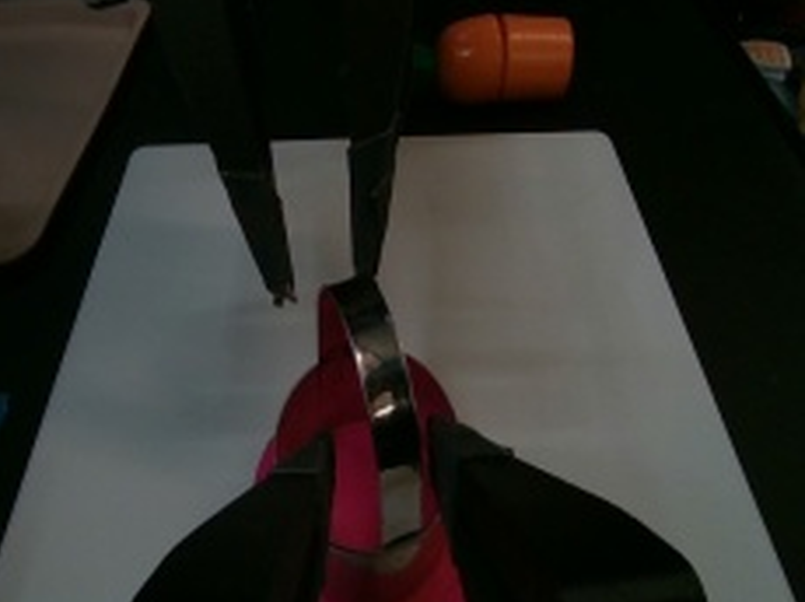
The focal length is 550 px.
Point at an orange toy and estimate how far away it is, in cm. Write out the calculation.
Location: (512, 50)
Endpoints: (439, 59), (572, 59)
Apparent size = 572 - 439 = 133 px
Real size ≈ 7.2 cm
Distance = focal length · real size / apparent size = 550 · 7.2 / 133 = 29.8 cm
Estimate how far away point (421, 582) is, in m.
0.167
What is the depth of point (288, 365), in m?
0.229
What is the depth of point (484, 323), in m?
0.238
